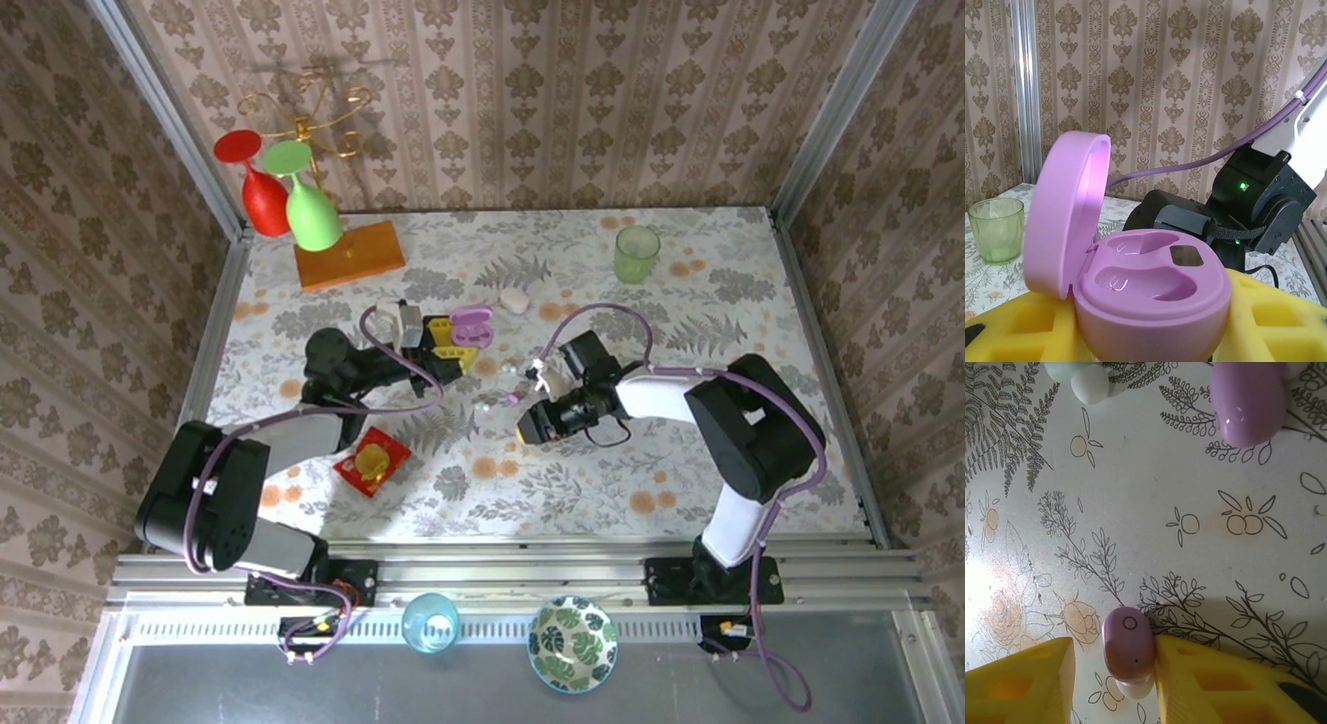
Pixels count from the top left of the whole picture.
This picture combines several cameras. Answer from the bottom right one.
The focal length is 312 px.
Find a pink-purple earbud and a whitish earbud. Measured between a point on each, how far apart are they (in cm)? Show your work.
Pink-purple earbud: pixel (1128, 643), depth ≈ 9.0 cm
Whitish earbud: pixel (1090, 383), depth ≈ 9.8 cm
Difference in the image plane ≈ 8.0 cm
Depth difference = 9.8 - 9.0 = 0.8 cm
Distance = √(difference in the image plane² + depth difference²) = √(8.0² + 0.8²) = 8.0 cm
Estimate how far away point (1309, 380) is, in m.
0.068
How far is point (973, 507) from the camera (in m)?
0.167
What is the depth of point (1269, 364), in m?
0.063
